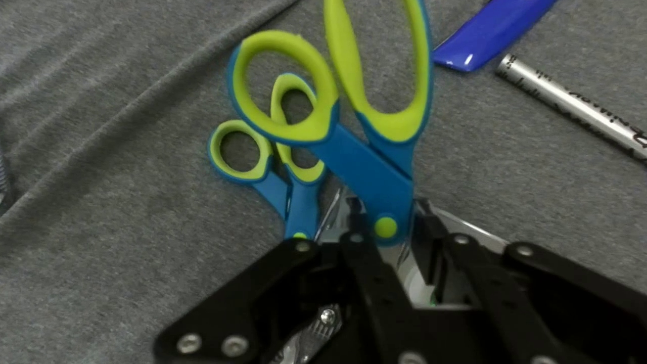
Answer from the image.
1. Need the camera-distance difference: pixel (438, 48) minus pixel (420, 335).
7.2 inches
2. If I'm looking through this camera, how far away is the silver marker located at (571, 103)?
9.6 inches
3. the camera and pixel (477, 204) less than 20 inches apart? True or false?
true
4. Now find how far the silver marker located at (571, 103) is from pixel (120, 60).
12.5 inches
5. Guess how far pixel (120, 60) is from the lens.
10.8 inches
